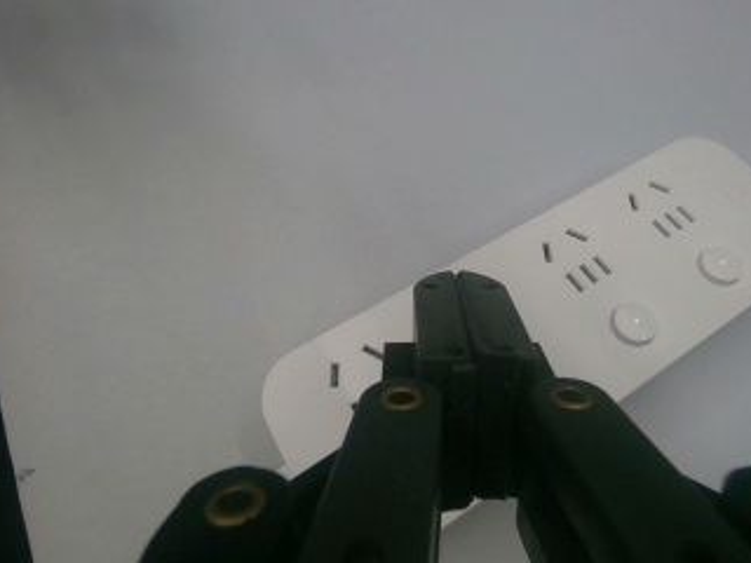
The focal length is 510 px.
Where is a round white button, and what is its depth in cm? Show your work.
Pixel: (634, 322)
Opposite edges: (617, 307), (648, 338)
Apparent size = √((648 − 617)² + (338 − 307)²) = 44 px
Actual size ≈ 1.4 cm
Depth = focal length × actual size / apparent size = 510 × 1.4 / 44 = 16.2 cm
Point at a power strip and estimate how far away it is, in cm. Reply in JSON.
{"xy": [634, 268], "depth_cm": 17.7}
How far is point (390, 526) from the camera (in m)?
0.048
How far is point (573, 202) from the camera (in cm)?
19.0
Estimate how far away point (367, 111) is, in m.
0.252
